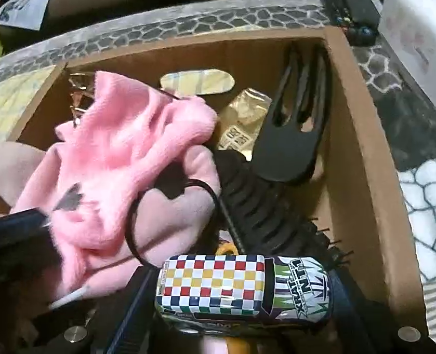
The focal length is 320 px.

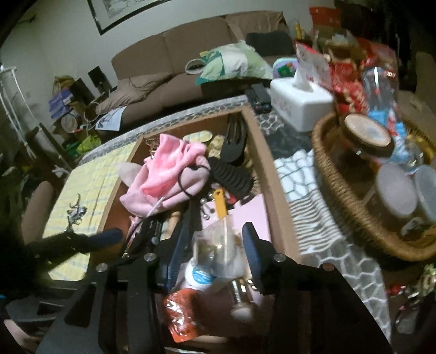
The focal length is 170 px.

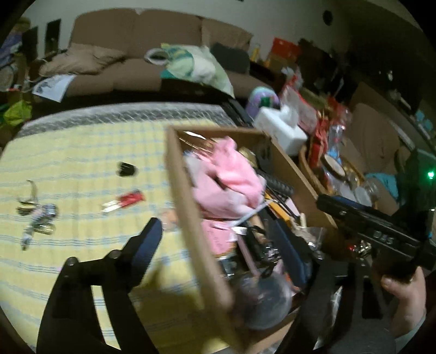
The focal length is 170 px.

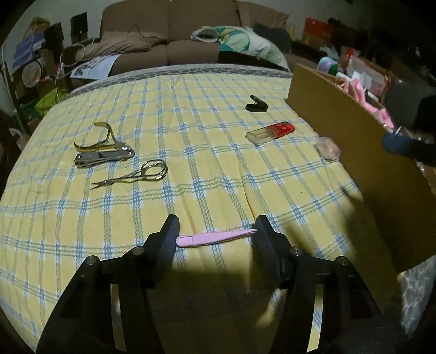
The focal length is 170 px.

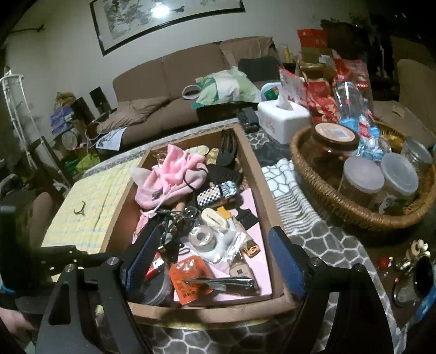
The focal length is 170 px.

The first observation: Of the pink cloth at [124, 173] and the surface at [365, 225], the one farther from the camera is the pink cloth at [124, 173].
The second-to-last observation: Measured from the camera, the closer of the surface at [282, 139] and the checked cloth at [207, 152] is the checked cloth at [207, 152].
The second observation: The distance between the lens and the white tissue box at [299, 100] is 11.0 inches.
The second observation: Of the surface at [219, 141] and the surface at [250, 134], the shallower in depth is the surface at [250, 134].
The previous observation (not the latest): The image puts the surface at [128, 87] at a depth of 11.3 inches.
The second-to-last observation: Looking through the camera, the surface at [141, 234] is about 4.5 inches away.
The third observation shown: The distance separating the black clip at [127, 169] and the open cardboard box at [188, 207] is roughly 7.1 inches.
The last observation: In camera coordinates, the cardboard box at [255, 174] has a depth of 9.0 inches.
